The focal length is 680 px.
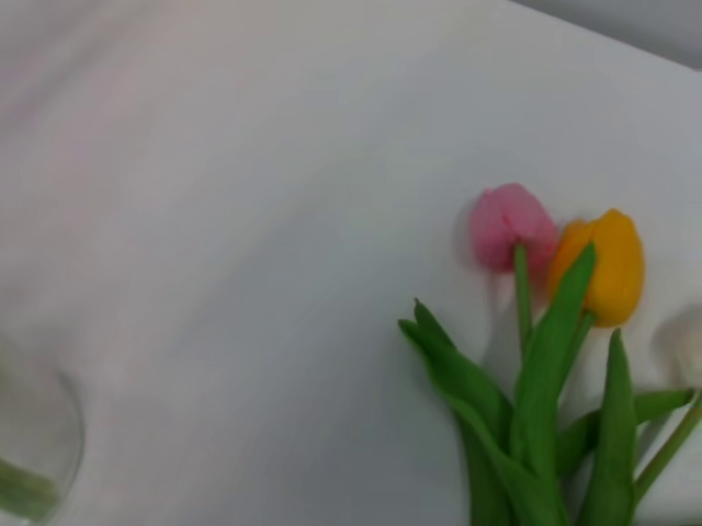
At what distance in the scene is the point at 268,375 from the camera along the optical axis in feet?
0.89

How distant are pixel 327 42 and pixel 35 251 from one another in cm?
16.5

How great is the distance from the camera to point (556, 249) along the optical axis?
0.27 m

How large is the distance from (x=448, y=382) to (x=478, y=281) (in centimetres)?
5.9

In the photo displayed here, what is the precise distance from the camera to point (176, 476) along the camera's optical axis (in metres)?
0.26

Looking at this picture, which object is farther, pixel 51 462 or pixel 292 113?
pixel 292 113

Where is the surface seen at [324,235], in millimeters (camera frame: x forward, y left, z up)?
(292, 4, 9)

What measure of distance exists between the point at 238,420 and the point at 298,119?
13.6 centimetres

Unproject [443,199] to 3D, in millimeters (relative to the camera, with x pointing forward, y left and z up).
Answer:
(298, -48, 25)

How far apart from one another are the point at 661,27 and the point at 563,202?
0.11m

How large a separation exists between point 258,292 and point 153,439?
0.231 ft

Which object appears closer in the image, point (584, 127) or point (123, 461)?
point (123, 461)

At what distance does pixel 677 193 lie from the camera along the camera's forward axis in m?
0.30

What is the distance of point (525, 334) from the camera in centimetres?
25.1

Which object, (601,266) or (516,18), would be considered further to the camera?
(516,18)

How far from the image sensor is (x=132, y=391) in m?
0.27

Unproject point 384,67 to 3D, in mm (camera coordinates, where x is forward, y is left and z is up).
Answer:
(324, -24, 90)

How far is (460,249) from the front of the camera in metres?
0.29

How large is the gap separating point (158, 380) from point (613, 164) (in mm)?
215

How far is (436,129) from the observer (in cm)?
31.0

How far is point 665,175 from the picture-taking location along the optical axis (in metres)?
0.30
